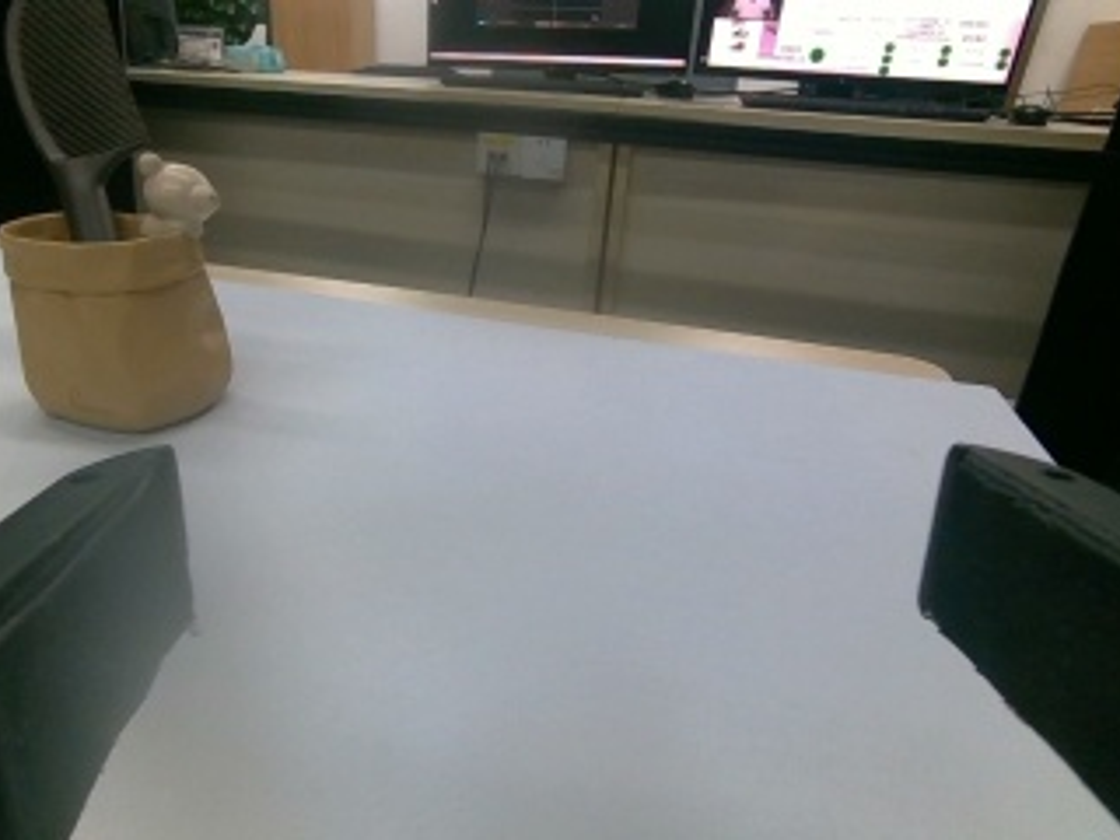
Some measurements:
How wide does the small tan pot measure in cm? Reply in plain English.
7.5 cm or so.

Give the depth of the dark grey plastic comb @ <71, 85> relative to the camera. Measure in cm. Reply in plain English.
33.7 cm, roughly.

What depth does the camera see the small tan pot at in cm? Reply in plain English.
The small tan pot sits about 29.5 cm away.

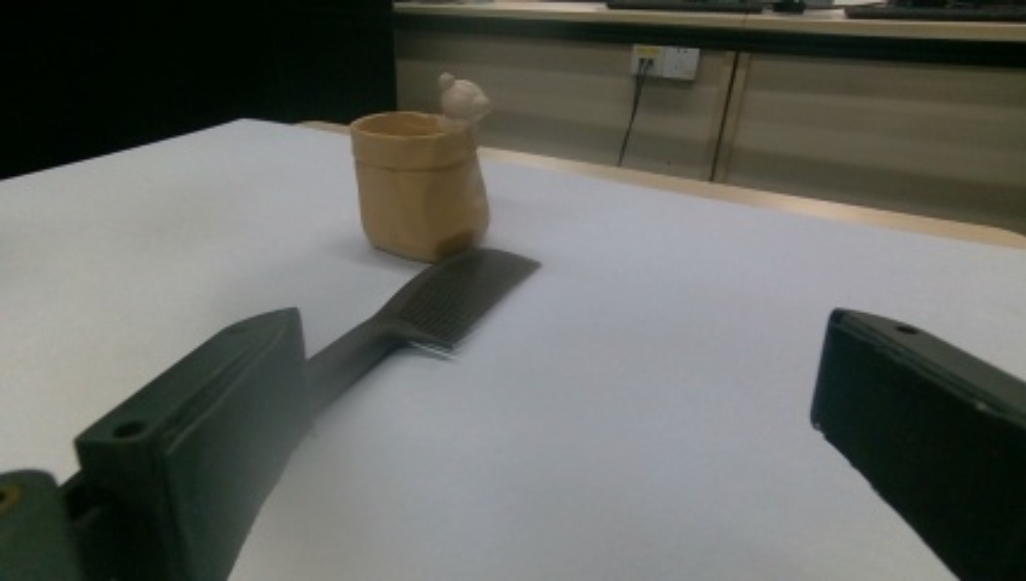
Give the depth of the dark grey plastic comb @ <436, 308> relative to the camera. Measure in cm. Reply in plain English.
27.2 cm, roughly.

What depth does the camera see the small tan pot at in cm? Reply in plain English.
The small tan pot sits about 30.1 cm away.

